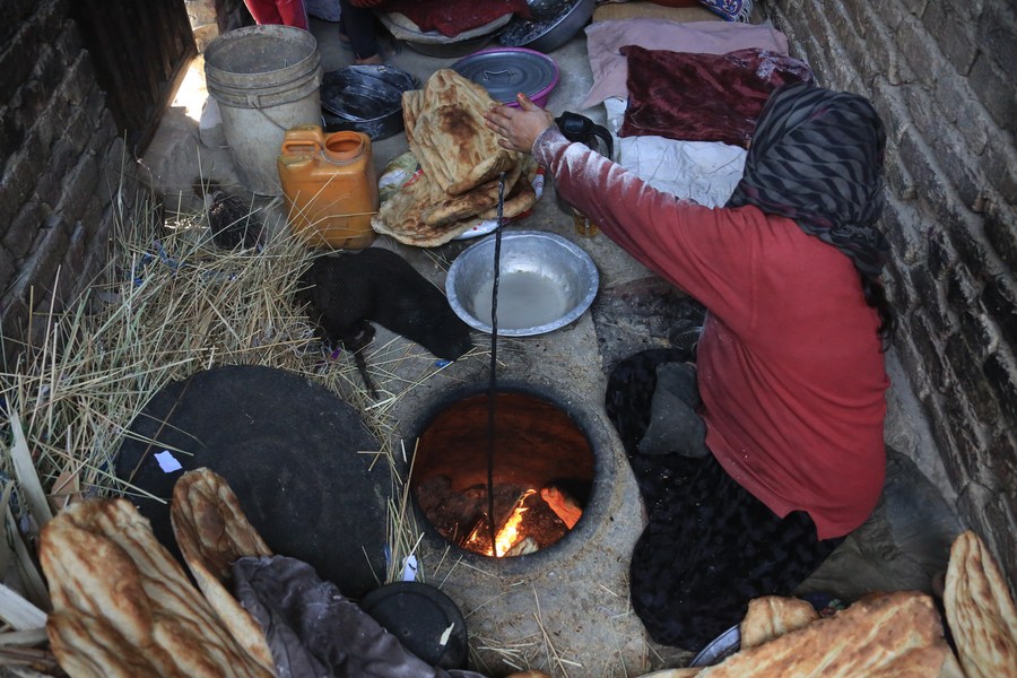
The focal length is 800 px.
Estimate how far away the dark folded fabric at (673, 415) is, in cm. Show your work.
Opposite edges: (673, 362), (673, 453)
Actual span ~ 29.8 cm
Apparent span = 453 - 362 = 91 px
Distance from the camera = focal length * actual span / apparent span = 800 * 29.8 / 91 = 262.0 cm
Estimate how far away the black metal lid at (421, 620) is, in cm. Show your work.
Opposite edges: (378, 587), (467, 666)
Actual span ~ 32.1 cm
Apparent span = sqrt((467 - 378)**2 + (666 - 587)**2) = 119 px
Distance from the camera = focal length * actual span / apparent span = 800 * 32.1 / 119 = 215.8 cm
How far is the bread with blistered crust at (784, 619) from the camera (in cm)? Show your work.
Opposite edges: (740, 646), (819, 614)
Actual span ~ 21.8 cm
Apparent span = sqrt((819 - 740)**2 + (646 - 614)**2) = 85 px
Distance from the camera = focal length * actual span / apparent span = 800 * 21.8 / 85 = 205.2 cm
